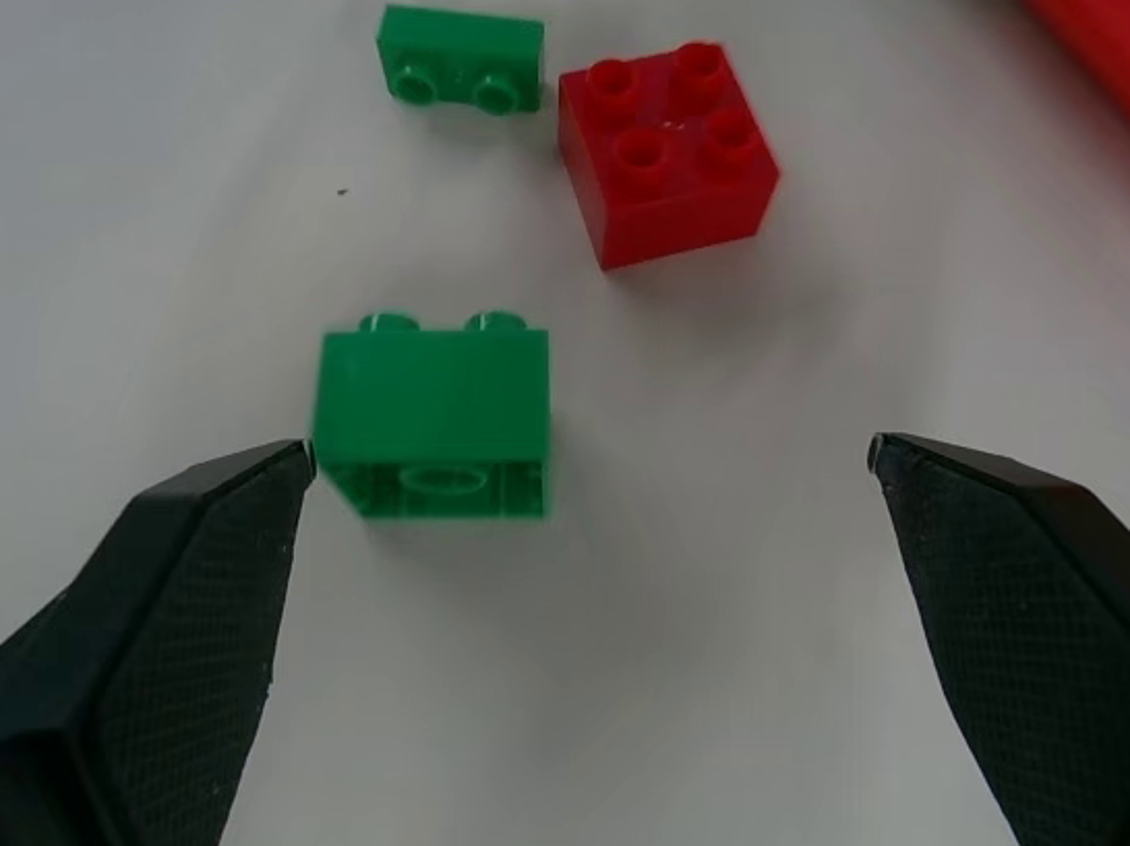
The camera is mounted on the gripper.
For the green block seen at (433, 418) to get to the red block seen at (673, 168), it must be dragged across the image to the right.
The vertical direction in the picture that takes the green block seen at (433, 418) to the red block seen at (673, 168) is up.
